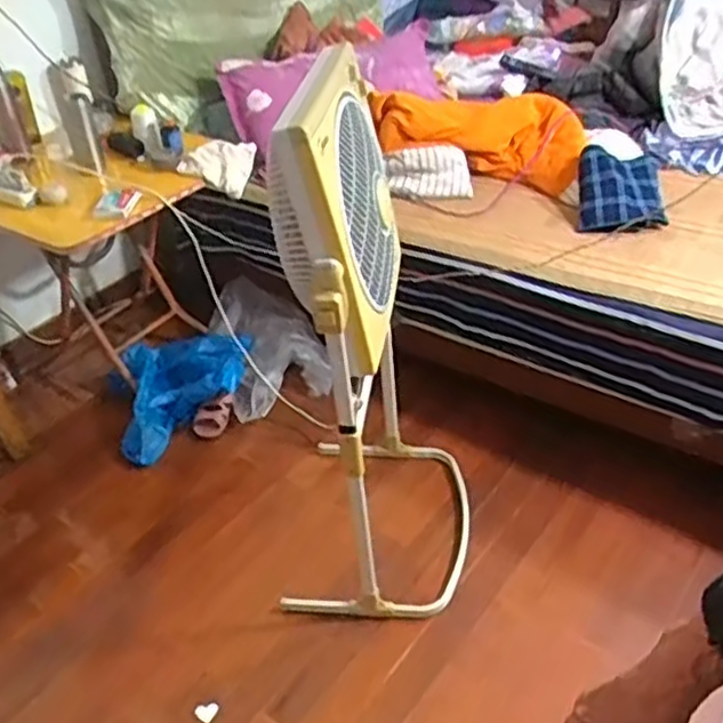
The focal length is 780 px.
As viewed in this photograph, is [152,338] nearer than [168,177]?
No

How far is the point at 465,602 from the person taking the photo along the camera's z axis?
144.4 centimetres

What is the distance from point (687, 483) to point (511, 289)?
56.7 cm

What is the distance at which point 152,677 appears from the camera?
145.4 centimetres

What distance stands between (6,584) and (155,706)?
0.782m

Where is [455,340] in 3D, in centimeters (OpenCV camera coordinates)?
(21.9, -4.8, 181.5)

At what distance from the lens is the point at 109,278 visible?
240.5cm

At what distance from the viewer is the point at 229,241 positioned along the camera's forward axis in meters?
1.949

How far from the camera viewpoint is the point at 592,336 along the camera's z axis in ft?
5.082

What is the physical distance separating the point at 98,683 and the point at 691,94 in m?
1.881

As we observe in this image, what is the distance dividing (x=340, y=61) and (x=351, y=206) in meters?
0.224

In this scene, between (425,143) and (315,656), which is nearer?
(315,656)

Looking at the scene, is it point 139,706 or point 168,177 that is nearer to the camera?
point 139,706

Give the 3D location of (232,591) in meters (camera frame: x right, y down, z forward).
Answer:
(-0.269, 0.478, 1.604)

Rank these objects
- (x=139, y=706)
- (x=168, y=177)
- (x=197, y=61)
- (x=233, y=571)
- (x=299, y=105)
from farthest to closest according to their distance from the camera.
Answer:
(x=197, y=61) → (x=168, y=177) → (x=233, y=571) → (x=139, y=706) → (x=299, y=105)

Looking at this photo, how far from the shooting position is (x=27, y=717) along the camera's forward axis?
1.359 metres

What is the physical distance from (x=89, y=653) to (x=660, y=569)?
1.078 metres

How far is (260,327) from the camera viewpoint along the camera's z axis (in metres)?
2.018

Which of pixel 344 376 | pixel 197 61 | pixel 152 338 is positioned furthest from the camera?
pixel 152 338

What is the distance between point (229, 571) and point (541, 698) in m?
0.674

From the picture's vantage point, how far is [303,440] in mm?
1856

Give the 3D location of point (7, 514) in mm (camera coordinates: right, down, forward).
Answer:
(-862, 373, 1879)

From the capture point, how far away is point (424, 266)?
1741 millimetres
